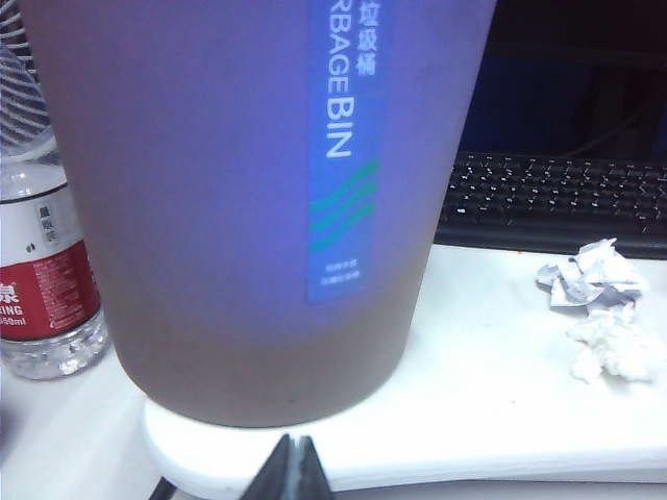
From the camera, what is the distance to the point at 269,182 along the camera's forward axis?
146 millimetres

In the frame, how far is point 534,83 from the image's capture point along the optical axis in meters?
0.544

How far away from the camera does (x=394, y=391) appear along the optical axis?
0.777 feet

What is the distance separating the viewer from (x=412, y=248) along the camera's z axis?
19.7 cm

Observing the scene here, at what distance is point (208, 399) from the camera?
8.00 inches

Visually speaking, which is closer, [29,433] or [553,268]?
[29,433]

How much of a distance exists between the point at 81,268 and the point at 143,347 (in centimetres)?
13.0

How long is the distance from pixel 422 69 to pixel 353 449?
156mm

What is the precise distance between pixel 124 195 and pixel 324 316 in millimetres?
83

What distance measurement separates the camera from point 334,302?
0.181 meters

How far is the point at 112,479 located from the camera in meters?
0.244

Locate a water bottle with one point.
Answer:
[48, 281]

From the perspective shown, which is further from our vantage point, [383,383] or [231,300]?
[383,383]

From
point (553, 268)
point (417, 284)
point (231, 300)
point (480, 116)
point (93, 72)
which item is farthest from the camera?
point (480, 116)

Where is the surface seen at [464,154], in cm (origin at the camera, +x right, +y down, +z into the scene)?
(12.1, -9.6, 46.9)

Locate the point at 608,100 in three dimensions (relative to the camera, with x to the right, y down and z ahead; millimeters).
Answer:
(275, -156, 493)

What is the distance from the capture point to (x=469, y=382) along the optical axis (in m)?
0.246

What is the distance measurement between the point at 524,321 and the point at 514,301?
0.066 feet
